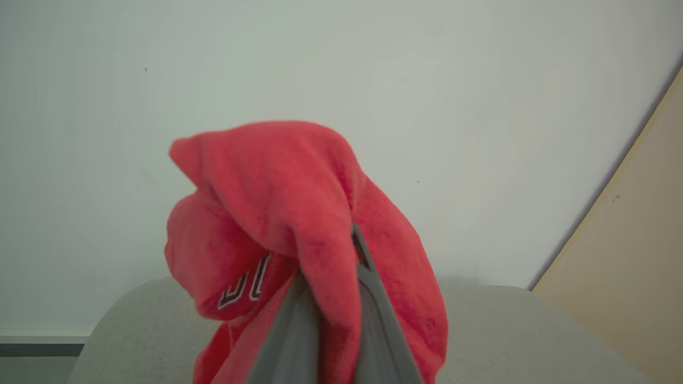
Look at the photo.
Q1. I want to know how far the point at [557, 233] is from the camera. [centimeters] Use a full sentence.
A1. Seen from the camera, the point at [557, 233] lies at a depth of 79.2 centimetres.

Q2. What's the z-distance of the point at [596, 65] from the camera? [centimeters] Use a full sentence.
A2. The point at [596, 65] has a depth from the camera of 53.0 centimetres.

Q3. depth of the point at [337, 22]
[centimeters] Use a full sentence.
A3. Seen from the camera, the point at [337, 22] lies at a depth of 39.8 centimetres.

